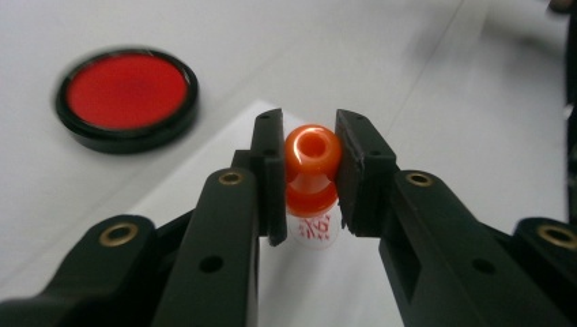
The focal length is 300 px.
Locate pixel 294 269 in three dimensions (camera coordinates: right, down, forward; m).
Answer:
(0.003, 0.045, 0.126)

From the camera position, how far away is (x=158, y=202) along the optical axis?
0.436 ft

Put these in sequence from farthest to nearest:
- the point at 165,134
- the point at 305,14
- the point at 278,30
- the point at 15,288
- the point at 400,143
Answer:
the point at 305,14, the point at 278,30, the point at 400,143, the point at 165,134, the point at 15,288

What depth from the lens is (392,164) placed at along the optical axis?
79 millimetres

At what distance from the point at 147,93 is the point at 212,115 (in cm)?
3.5

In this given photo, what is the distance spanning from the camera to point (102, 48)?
0.184m

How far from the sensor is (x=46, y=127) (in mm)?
146

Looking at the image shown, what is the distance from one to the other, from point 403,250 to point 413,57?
0.674 ft

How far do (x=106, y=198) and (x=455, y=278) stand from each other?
13.6 cm

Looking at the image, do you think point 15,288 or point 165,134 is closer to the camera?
point 15,288

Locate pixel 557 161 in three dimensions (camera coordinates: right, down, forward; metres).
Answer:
(0.178, -0.002, 0.194)

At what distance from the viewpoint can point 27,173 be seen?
0.131 meters

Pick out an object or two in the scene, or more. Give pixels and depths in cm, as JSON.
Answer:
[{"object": "stamp", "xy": [310, 169], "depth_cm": 9.6}]

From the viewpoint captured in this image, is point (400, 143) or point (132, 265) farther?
point (400, 143)

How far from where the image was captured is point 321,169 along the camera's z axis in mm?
97

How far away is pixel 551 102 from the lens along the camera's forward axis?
23.2cm

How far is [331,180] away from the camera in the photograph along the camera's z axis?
101 mm

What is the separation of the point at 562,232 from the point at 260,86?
0.525 ft
